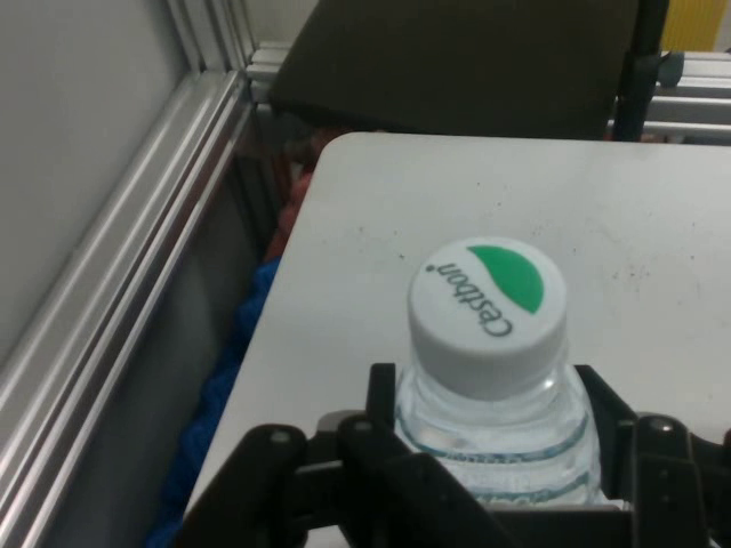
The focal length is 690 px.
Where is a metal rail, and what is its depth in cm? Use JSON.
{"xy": [126, 251], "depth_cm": 60.5}
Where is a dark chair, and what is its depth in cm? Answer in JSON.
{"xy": [457, 62], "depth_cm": 66.1}
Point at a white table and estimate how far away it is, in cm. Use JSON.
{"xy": [640, 216], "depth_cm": 49.7}
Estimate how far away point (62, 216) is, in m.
0.591
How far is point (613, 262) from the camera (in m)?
0.474
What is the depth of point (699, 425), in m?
0.391
